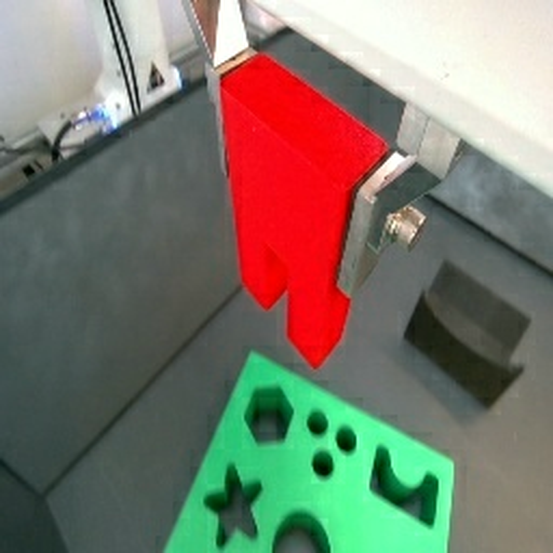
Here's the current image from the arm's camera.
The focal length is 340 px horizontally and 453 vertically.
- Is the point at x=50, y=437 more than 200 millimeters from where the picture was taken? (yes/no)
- yes
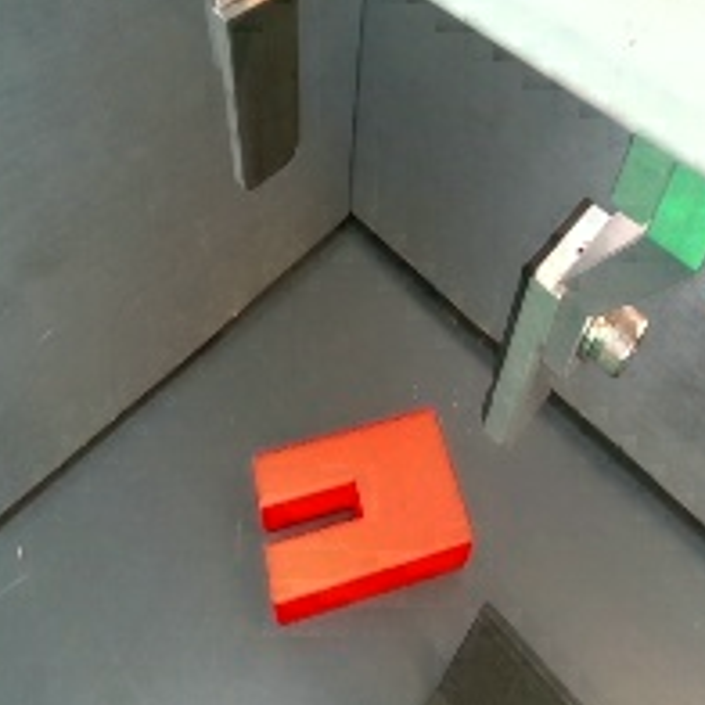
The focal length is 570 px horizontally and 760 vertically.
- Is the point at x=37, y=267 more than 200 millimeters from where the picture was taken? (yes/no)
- yes
